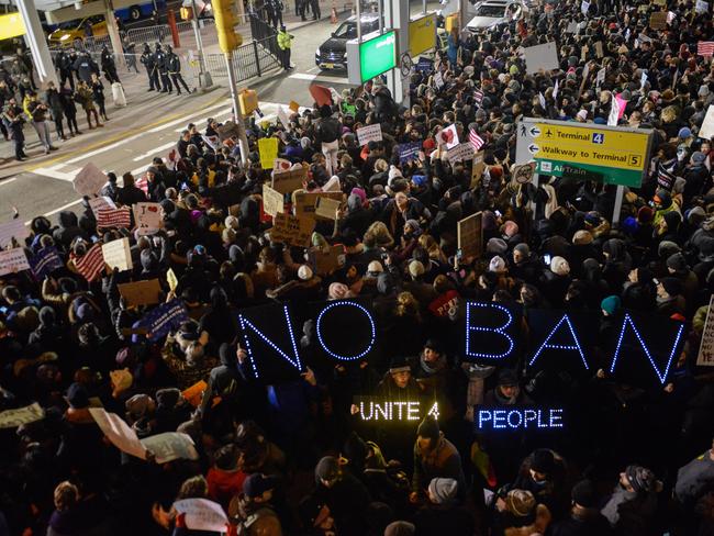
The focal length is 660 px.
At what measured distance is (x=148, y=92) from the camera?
24.8 m

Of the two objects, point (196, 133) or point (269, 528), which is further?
point (196, 133)

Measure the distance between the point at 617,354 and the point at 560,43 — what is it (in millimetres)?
16290

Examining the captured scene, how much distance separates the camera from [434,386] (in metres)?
6.12

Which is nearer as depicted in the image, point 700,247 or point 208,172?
point 700,247

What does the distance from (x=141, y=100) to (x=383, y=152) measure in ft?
49.2

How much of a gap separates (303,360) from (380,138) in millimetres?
6681

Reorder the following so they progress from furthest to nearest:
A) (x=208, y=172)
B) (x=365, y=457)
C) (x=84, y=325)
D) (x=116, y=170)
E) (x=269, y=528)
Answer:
1. (x=116, y=170)
2. (x=208, y=172)
3. (x=84, y=325)
4. (x=365, y=457)
5. (x=269, y=528)

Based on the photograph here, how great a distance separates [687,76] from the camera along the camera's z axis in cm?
1436

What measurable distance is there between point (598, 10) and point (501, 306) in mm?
22060

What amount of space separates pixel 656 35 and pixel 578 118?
8.83m

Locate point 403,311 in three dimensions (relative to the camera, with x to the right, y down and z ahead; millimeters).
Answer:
(463, 430, 6500)

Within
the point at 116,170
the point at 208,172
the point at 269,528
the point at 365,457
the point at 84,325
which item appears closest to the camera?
the point at 269,528

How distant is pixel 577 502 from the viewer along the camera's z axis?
177 inches

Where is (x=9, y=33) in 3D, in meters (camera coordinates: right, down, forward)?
(-12.76, -8.61, 24.05)

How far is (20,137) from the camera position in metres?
18.1

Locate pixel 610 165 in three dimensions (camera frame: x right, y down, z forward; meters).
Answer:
(3.43, -1.39, 8.87)

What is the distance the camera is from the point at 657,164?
1029 centimetres

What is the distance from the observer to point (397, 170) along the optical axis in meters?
10.3

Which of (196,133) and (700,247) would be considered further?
(196,133)

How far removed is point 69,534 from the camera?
15.5 feet

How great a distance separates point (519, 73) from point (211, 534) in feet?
47.9

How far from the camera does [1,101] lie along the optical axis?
71.2 ft
